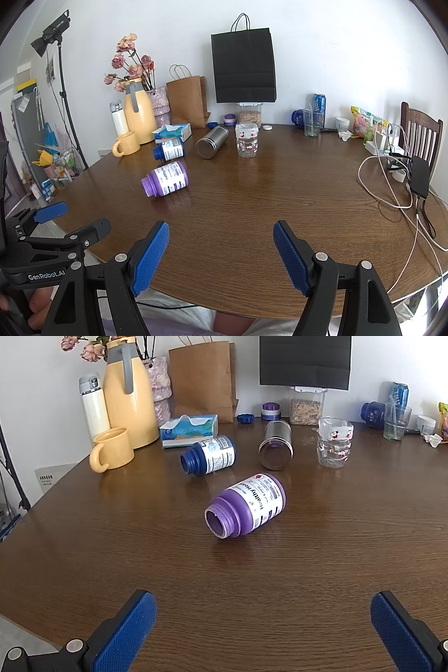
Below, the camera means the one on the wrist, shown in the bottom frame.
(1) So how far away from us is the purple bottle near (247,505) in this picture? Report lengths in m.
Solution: 0.301 metres.
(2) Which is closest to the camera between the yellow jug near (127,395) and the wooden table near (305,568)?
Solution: The wooden table.
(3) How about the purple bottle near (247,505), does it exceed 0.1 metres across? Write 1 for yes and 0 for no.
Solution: 0
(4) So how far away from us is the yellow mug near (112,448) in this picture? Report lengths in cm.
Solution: 48.4 centimetres.
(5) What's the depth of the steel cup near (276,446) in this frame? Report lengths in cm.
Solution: 45.2 centimetres.
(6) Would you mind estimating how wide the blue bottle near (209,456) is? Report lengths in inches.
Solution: 2.3 inches.
